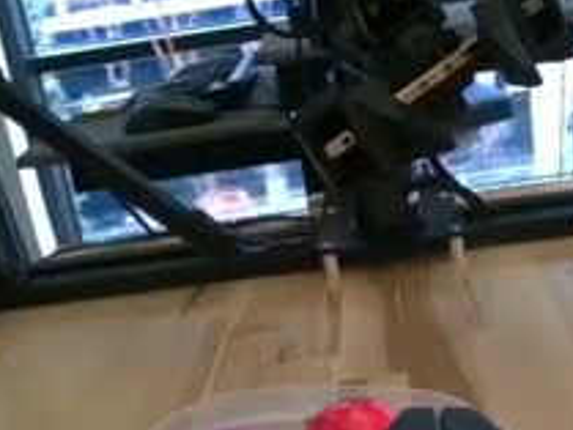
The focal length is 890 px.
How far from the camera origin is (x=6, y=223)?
794 millimetres

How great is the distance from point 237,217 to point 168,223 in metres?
0.071

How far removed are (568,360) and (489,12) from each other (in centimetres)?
21.9

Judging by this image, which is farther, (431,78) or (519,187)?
(519,187)

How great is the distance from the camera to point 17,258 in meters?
0.803

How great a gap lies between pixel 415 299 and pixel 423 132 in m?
0.146

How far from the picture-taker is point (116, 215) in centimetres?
85.0

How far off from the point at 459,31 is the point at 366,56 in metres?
0.061

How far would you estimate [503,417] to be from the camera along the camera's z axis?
468 mm

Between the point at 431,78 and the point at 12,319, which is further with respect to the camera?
the point at 12,319

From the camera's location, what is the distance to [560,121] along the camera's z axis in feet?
11.496

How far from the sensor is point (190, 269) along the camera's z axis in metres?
0.772

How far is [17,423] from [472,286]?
33.2 centimetres

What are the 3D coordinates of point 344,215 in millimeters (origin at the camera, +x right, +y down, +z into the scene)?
(52, 1, 790)

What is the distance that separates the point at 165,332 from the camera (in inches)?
26.27

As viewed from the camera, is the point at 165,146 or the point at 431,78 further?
the point at 165,146

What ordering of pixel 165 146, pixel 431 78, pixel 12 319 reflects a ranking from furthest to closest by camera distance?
pixel 165 146 → pixel 12 319 → pixel 431 78

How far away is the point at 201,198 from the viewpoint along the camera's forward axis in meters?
1.076

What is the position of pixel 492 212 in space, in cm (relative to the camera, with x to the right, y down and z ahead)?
(18.2, -0.2, 77.6)

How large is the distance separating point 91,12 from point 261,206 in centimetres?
288.3

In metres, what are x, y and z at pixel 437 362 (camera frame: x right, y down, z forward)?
(0.095, 0.093, 0.545)

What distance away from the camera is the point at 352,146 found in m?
0.629

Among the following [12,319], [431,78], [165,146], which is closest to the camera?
[431,78]
